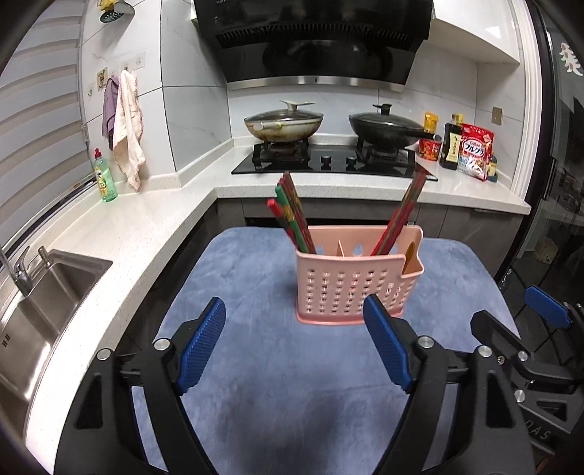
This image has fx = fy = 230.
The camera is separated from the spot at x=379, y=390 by 239 millimeters.
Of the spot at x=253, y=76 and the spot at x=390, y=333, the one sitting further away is the spot at x=253, y=76.
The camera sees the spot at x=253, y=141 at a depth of 1140 millimeters.
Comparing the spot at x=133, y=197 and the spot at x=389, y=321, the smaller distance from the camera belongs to the spot at x=389, y=321.
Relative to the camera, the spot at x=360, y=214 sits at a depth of 699 millimeters.
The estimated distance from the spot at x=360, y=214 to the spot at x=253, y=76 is 835 millimeters.
